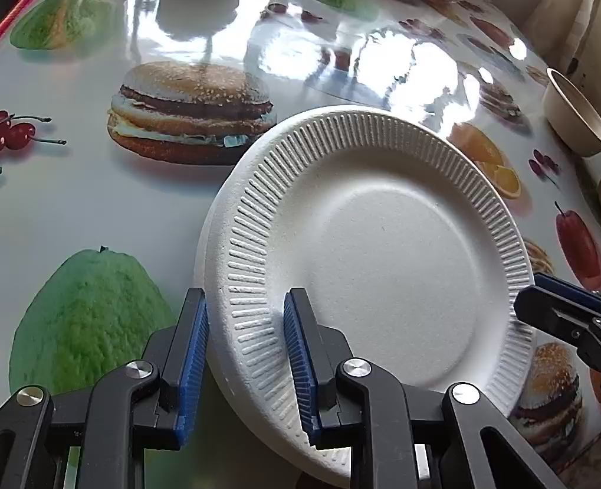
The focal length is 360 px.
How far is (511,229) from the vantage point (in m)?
0.185

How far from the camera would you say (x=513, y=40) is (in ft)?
1.546

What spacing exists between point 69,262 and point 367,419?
128 mm

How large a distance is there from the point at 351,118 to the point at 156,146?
0.099 metres

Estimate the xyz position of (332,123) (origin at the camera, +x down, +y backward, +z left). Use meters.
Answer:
(-0.055, -0.161, -0.016)

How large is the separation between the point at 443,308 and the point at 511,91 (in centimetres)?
33.9

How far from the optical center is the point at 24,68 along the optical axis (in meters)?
0.156

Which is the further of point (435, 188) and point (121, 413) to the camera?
point (435, 188)

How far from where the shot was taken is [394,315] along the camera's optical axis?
0.151 metres

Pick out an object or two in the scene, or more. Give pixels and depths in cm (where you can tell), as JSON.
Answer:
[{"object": "bowls", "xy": [576, 111]}, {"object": "table", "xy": [68, 195], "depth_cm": 13.9}]

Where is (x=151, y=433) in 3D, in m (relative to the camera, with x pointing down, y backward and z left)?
(0.041, -0.065, 0.029)

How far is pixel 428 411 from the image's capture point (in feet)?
0.240

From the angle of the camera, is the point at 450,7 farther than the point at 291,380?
Yes

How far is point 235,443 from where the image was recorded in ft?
0.405

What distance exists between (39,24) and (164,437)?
27.5 cm

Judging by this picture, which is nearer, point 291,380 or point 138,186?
point 291,380

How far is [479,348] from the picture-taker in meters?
0.159

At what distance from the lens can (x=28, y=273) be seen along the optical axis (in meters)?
0.120
